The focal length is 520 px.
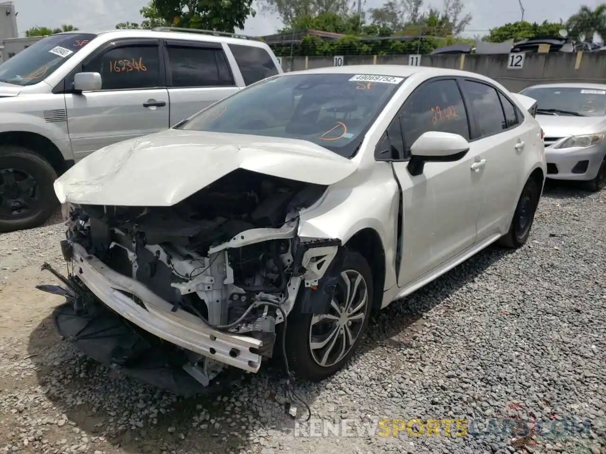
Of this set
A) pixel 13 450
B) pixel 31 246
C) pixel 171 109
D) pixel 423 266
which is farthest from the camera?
pixel 171 109

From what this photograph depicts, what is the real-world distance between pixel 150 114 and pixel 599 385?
489cm

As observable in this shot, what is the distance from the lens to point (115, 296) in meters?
2.56

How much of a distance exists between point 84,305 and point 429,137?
2.26 m

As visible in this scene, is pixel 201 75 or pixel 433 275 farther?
pixel 201 75

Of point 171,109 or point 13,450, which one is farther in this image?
point 171,109

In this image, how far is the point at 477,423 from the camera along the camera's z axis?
8.83ft

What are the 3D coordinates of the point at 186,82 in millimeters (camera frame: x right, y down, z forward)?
(-1369, -1697, 6102)

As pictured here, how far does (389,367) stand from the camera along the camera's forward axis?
10.3 ft

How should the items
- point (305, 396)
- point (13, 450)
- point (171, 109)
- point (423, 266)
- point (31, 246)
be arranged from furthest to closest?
point (171, 109)
point (31, 246)
point (423, 266)
point (305, 396)
point (13, 450)

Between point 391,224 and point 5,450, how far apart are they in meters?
2.25

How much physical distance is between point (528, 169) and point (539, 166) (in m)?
0.35

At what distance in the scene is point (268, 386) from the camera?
2883 millimetres

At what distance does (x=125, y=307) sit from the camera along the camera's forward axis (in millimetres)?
2512

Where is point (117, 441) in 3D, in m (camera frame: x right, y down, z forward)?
(-0.87, 1.01, 2.44)

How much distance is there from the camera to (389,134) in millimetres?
3223

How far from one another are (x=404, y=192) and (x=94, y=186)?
68.9 inches

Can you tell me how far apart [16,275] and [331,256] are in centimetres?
290

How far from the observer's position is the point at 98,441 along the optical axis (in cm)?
243

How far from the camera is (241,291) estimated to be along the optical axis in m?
2.47

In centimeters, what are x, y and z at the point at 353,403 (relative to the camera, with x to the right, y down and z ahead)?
(27, 95, 280)

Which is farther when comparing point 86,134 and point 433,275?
point 86,134

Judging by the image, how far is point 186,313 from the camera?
246cm
